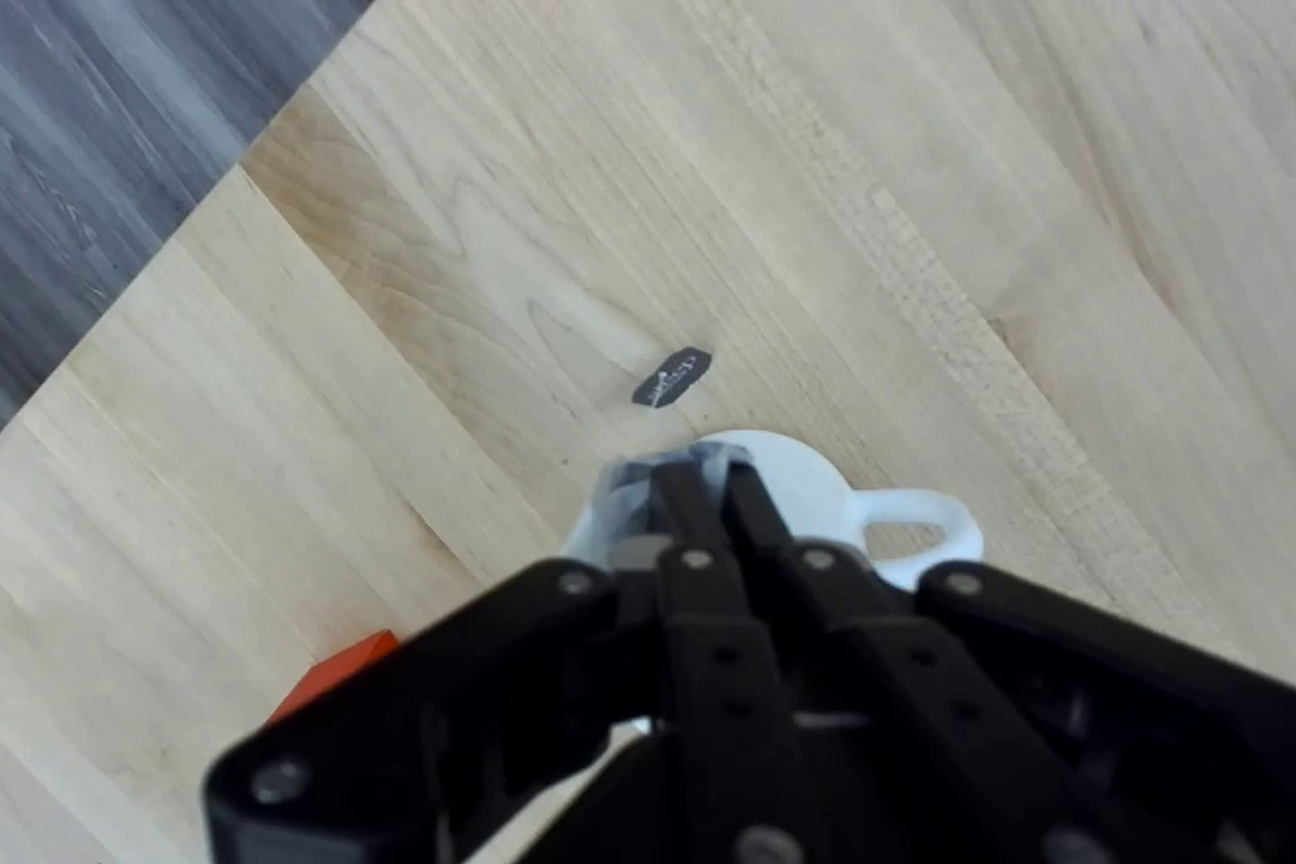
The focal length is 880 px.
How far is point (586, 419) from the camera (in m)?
0.328
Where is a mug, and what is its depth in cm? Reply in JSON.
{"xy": [797, 473], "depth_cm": 28.4}
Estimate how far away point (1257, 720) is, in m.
0.095
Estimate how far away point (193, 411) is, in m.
0.370
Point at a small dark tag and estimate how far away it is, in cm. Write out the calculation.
Position in the image: (672, 378)
Endpoints: (643, 406), (701, 350)
Size in the image = sqrt((701 - 643)**2 + (406 - 350)**2) = 81 px
Physical size ~ 2.9 cm
Depth = focal length * physical size / size in the image = 880 * 2.9 / 81 = 31.5 cm
